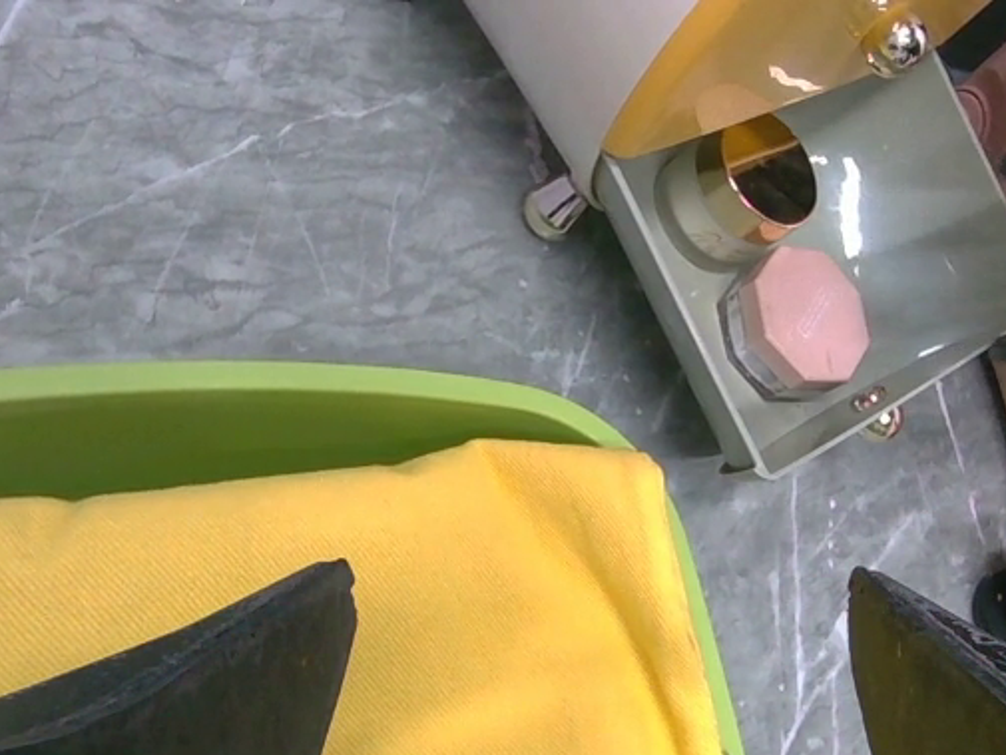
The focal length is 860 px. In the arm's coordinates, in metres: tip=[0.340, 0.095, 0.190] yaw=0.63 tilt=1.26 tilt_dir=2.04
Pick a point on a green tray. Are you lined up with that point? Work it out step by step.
Green tray: at (90, 429)
Going straight down, the gripper lands at: (445, 654)
Offset right in the picture: about -0.094 m
Offset up in the picture: about 0.050 m
Picture right, in the arm's axes = (cos(yaw), sin(yaw)) = (cos(0.63), sin(0.63)) = (0.808, 0.589)
Picture up, in the arm's axes = (-sin(yaw), cos(yaw)) = (-0.589, 0.808)
Move = offset right * picture right + offset up * picture up = -0.094 * (0.808, 0.589) + 0.050 * (-0.589, 0.808) = (-0.105, -0.015) m
Goal = tip + move = (0.340, 0.095) + (-0.105, -0.015) = (0.235, 0.080) m
Distance to move = sqrt((-0.105)^2 + (-0.015)^2) = 0.106 m
Lined up (within 0.02 m)? 0.106 >= 0.02, so no
